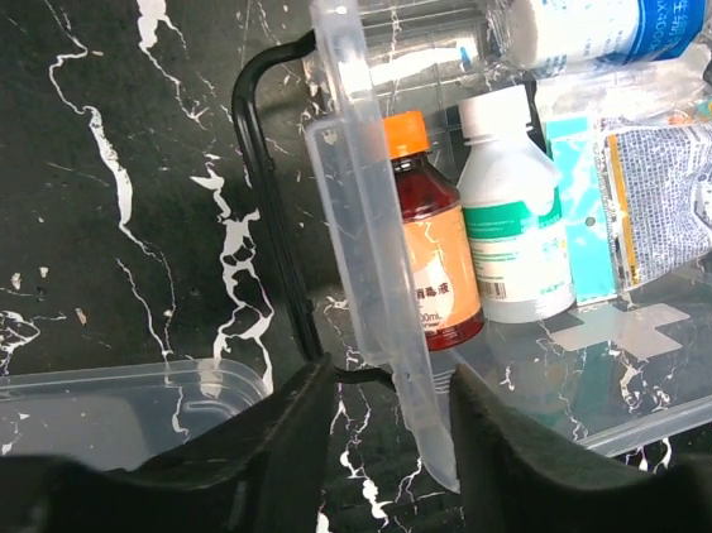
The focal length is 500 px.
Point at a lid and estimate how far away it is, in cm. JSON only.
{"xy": [406, 131], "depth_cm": 19.5}
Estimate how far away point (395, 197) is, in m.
0.11
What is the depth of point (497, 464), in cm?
7.4
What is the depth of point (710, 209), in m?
0.23
